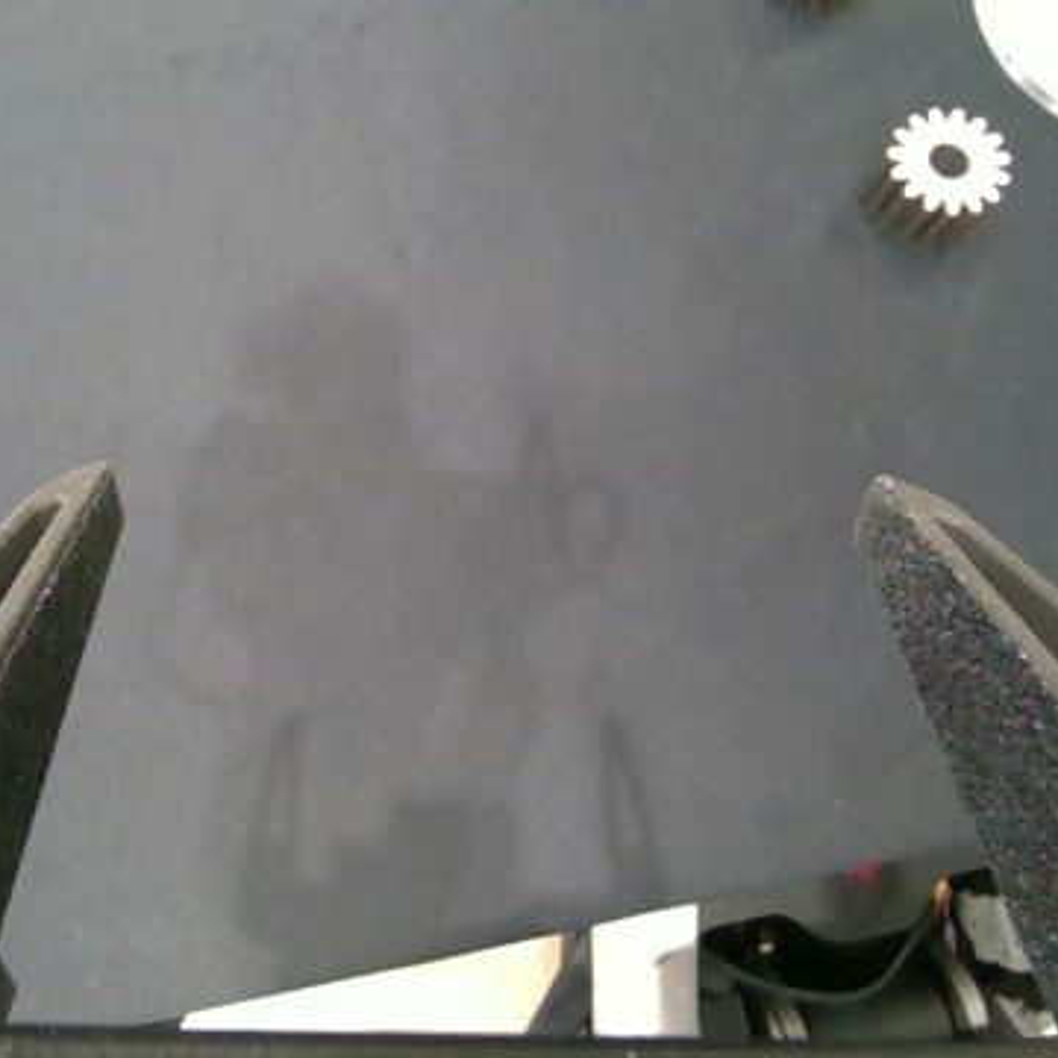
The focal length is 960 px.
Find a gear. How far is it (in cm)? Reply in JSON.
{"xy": [930, 192], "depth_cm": 33.0}
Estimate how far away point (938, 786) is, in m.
0.312
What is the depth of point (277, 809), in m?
0.312
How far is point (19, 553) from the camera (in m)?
0.104
